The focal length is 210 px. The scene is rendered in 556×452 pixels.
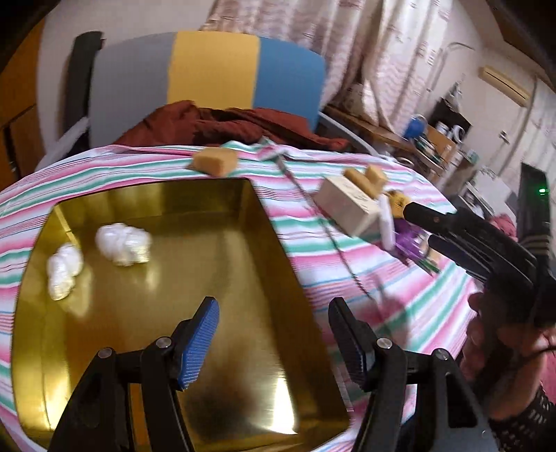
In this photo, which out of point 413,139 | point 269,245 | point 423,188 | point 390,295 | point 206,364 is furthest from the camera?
point 413,139

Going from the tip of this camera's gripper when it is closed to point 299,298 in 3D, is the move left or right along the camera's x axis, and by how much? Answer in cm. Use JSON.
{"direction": "right", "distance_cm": 2.1}

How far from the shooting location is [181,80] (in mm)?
618

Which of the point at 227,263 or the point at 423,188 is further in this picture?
the point at 423,188

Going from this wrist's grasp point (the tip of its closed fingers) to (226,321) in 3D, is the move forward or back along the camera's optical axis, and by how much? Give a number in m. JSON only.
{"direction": "forward", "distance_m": 0.051}

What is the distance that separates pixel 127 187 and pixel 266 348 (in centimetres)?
22.8

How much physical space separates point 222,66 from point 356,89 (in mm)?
828

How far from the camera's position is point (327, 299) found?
0.719ft

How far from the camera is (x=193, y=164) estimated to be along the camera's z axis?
320mm

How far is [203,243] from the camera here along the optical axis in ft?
0.766

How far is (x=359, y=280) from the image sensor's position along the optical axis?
0.813 feet

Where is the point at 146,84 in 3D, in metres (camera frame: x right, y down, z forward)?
(-0.506, -0.632, 0.563)

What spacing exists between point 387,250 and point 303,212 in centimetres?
15.1

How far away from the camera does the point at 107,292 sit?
0.539ft

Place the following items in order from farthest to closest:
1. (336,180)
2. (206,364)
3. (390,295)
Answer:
1. (336,180)
2. (390,295)
3. (206,364)

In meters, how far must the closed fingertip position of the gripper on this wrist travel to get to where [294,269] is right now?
0.047

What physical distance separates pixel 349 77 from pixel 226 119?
1011 mm

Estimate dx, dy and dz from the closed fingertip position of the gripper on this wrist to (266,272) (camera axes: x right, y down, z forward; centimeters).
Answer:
(-0.7, -0.4, 9.3)

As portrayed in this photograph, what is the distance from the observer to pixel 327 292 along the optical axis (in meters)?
0.225

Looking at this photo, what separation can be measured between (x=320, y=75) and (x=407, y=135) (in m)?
1.213

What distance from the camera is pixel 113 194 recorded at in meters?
0.196

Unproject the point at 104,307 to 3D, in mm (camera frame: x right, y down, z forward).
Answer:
(-164, 63, 154)

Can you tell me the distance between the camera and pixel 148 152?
1.126ft

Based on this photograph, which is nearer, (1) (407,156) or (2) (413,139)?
(1) (407,156)

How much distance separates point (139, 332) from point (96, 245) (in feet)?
0.413

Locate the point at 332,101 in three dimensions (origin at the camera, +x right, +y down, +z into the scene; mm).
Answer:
(383, -912, 1120)

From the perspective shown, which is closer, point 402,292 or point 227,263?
point 227,263
